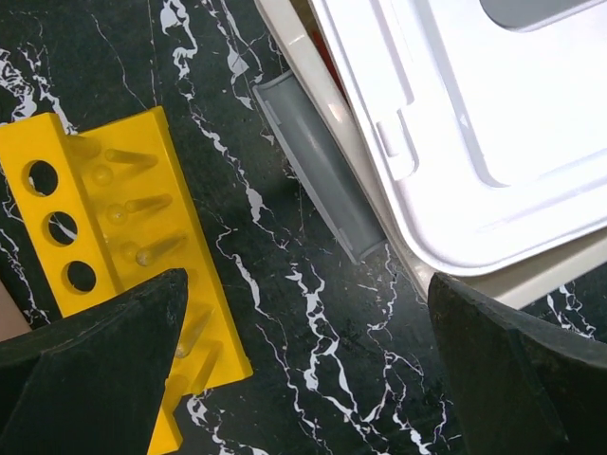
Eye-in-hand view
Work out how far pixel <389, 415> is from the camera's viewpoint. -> It's roughly 36.5cm from the lens.
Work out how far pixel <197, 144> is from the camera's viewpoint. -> It's roughly 33.1cm from the lens.
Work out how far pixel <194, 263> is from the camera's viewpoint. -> It's roughly 33.0cm from the lens.
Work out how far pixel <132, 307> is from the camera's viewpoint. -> It's roughly 10.7cm from the lens.
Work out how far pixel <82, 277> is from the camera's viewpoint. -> It's roughly 27.7cm from the lens.
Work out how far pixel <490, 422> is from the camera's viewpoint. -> It's roughly 9.8cm from the lens.
